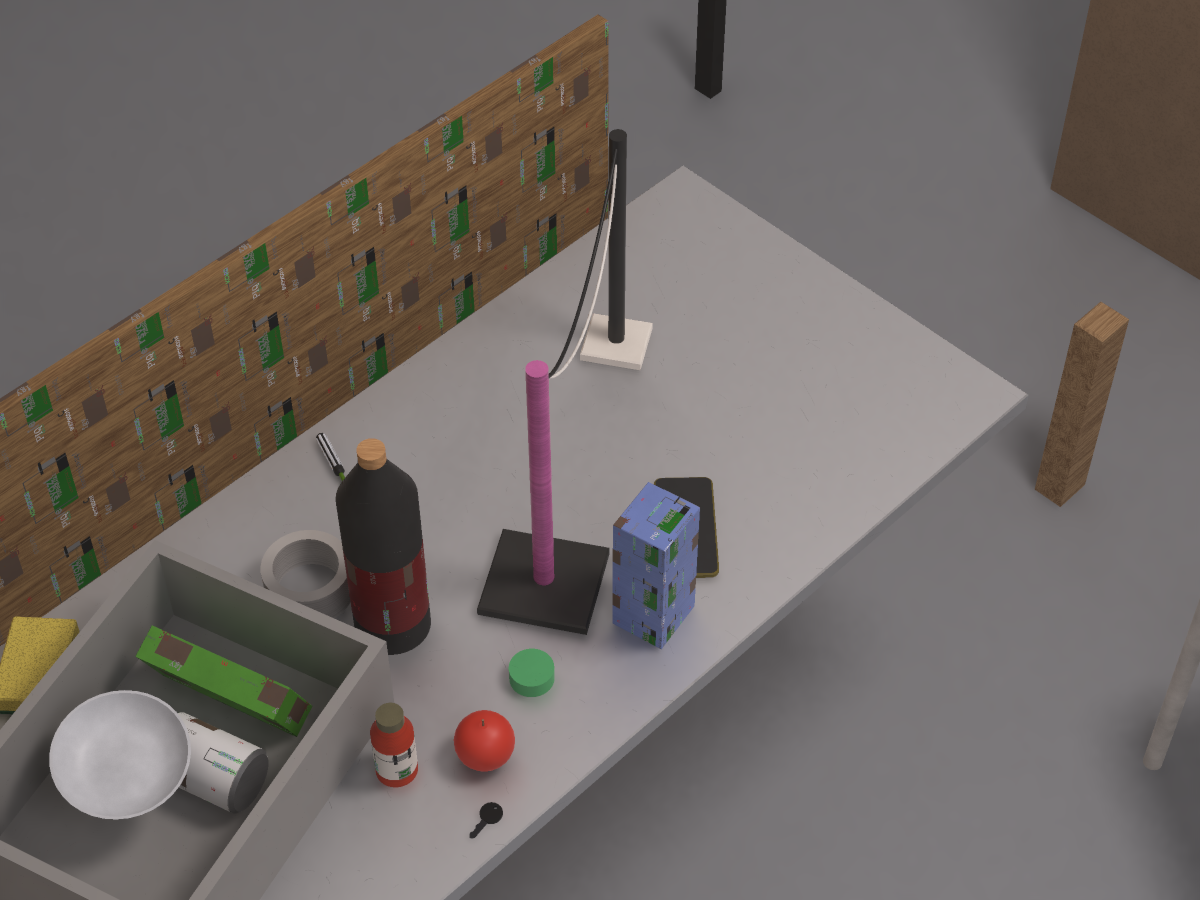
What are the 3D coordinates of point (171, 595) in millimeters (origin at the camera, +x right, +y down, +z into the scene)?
(-487, 165, 2496)

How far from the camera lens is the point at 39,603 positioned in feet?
9.104

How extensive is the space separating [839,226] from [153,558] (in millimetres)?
1834

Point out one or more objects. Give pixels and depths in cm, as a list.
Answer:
- bowl (120, 754): 232.5 cm
- can (223, 766): 231.4 cm

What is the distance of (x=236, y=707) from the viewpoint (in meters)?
2.419

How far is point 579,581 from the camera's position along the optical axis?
8.345ft

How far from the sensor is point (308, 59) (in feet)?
13.864

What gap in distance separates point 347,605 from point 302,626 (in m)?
0.143

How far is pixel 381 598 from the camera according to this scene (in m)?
2.413

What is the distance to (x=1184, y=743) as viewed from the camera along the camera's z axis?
3.235 m

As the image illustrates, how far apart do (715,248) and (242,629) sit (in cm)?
85.0

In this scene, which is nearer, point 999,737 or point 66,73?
point 999,737

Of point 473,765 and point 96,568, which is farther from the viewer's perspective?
point 96,568

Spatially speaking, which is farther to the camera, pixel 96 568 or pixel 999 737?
pixel 999 737

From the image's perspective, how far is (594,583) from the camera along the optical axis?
2542mm

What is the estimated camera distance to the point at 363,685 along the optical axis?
2348 millimetres

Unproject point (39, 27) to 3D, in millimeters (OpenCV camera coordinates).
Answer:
(-1093, -824, 4288)

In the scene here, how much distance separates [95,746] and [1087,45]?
218.8 centimetres
